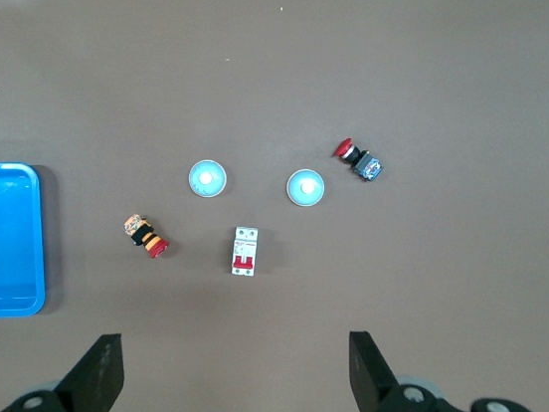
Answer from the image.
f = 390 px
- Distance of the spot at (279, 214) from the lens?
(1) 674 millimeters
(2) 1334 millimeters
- 1
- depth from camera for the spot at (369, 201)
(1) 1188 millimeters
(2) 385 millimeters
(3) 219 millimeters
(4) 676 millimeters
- 4
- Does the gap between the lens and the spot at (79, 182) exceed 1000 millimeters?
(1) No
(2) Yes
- 1
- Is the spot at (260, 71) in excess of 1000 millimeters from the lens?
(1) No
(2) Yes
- 1
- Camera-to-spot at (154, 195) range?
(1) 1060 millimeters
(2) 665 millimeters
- 2
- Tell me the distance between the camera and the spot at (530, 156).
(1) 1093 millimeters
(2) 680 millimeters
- 2
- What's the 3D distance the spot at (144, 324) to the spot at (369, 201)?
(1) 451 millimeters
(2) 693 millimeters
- 1
